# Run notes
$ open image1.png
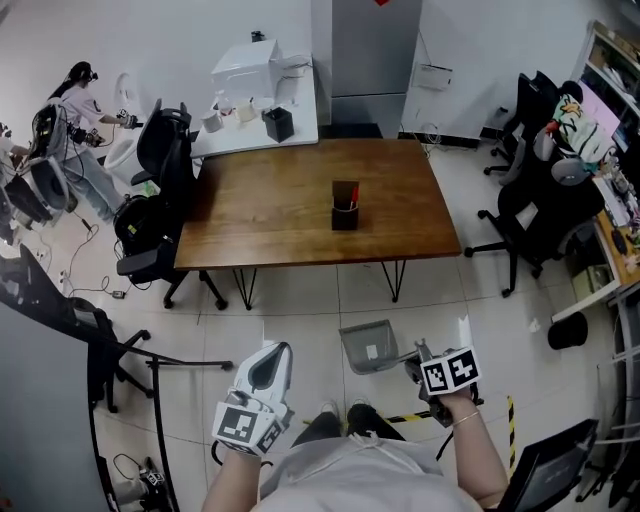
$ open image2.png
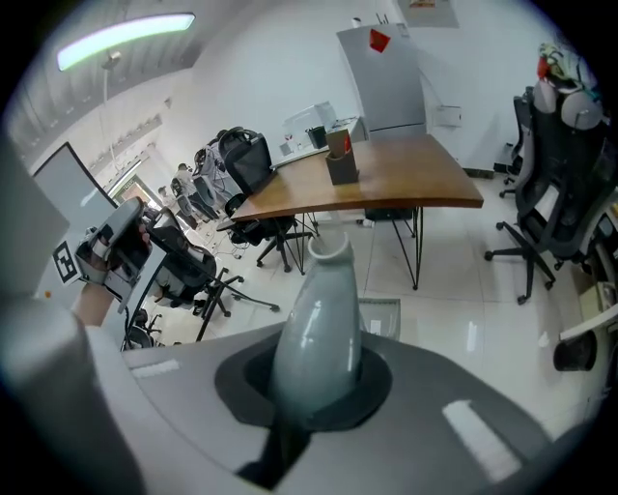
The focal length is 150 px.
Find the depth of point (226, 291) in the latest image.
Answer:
148.5 cm.
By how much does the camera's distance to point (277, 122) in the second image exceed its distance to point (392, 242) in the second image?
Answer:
52.6 cm.
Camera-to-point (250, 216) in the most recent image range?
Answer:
63.7 cm.
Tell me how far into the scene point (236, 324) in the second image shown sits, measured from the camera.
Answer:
117.1 cm.
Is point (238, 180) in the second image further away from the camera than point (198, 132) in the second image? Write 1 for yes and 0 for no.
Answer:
0
